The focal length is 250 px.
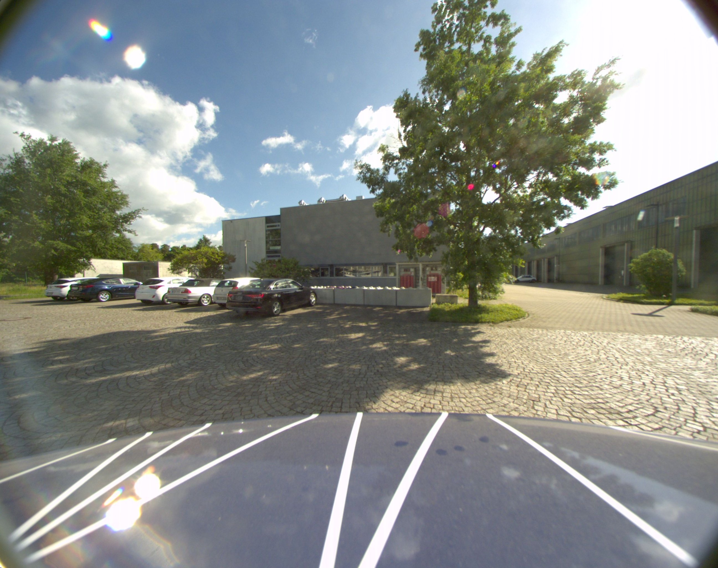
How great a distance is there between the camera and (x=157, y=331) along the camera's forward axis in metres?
7.99

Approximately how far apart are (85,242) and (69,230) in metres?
3.29

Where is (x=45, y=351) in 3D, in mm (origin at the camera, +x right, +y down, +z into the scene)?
(-7697, 1569, 6154)

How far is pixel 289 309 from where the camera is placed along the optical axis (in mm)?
10630

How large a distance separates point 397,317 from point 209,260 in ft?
63.1

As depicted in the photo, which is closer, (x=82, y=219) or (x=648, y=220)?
(x=82, y=219)

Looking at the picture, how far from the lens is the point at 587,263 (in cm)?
3804

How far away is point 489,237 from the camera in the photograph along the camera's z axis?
1021cm

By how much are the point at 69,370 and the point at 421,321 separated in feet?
28.7

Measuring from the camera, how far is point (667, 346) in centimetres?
568

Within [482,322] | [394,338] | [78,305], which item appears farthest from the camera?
[78,305]

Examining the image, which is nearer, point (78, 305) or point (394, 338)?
point (394, 338)

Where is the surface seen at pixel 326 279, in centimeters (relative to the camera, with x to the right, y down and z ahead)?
(-337, -77, 2529)

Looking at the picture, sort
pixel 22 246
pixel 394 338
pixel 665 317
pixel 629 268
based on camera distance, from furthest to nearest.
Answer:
pixel 22 246
pixel 629 268
pixel 665 317
pixel 394 338

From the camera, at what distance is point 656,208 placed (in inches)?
1016

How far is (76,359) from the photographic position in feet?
18.1

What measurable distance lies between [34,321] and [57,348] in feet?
19.3

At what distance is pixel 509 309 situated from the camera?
1009cm

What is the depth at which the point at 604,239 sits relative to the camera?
111ft

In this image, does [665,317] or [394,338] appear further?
[665,317]

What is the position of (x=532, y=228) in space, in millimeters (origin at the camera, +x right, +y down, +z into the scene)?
(4937, -1655, 7224)

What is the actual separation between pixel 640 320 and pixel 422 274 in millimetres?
10251

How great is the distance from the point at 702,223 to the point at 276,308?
3428 centimetres
